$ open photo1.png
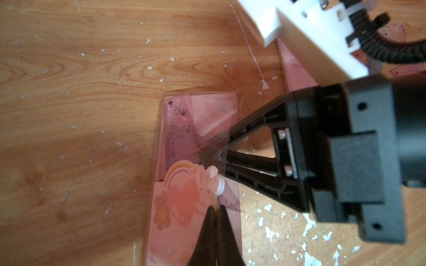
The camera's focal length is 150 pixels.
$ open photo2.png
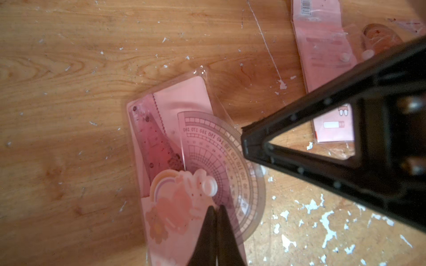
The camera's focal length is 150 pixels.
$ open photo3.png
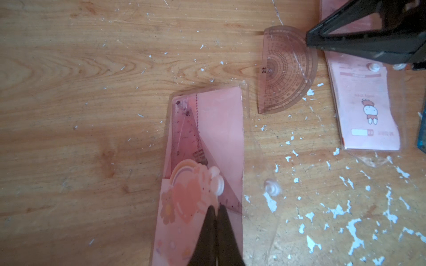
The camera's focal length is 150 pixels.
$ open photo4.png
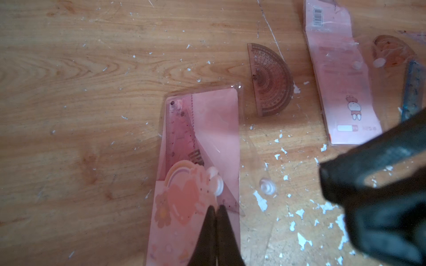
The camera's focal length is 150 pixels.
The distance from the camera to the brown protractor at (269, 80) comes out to one hundred ninety-five millimetres.
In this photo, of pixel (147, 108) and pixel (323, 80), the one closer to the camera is pixel (147, 108).
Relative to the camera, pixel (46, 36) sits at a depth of one hundred sixty-three millimetres.
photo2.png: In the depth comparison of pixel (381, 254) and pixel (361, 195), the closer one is pixel (361, 195).
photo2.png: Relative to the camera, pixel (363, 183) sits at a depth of sixty-eight millimetres.
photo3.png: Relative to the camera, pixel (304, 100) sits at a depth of one hundred ninety-one millimetres.
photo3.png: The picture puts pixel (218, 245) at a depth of sixty-seven millimetres.
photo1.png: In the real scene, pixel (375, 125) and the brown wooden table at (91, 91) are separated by two hundred ten millimetres, point to point.
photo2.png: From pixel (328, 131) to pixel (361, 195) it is one hundred thirty-six millimetres.
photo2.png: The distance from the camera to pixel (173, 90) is one hundred fifty-eight millimetres.
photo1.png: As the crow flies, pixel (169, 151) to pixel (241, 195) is eighty-seven millimetres.
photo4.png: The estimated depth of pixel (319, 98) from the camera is two hundred two millimetres.
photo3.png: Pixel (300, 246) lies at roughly one hundred forty-seven millimetres from the camera.
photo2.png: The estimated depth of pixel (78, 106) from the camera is one hundred thirty-nine millimetres.
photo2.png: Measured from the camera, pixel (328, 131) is one hundred eighty-three millimetres away.
